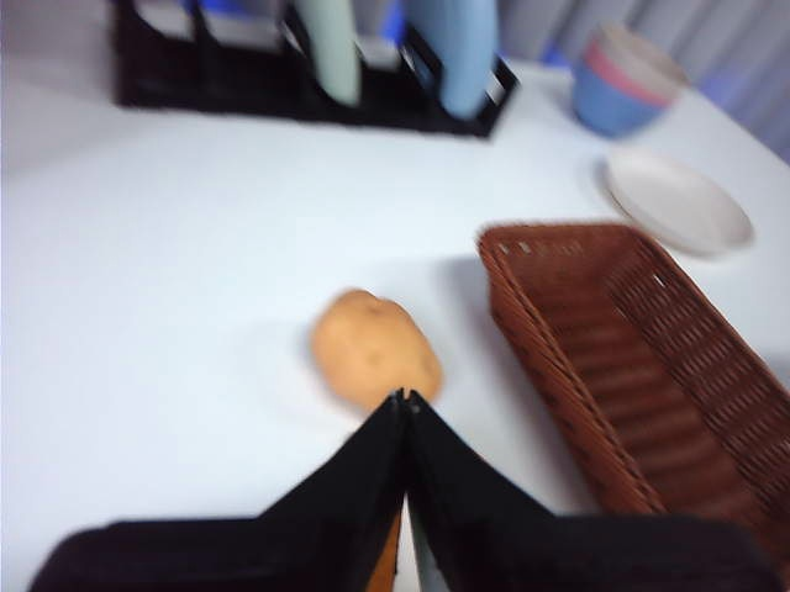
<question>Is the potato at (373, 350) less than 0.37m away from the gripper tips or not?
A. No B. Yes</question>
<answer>B. Yes</answer>
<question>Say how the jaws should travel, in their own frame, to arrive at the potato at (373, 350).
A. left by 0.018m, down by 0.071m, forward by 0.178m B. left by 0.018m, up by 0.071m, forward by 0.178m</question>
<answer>A. left by 0.018m, down by 0.071m, forward by 0.178m</answer>
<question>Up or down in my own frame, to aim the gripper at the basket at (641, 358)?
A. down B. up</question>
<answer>A. down</answer>
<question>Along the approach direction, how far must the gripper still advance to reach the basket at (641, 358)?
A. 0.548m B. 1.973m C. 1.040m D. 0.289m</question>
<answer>D. 0.289m</answer>
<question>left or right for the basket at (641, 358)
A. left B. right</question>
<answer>B. right</answer>
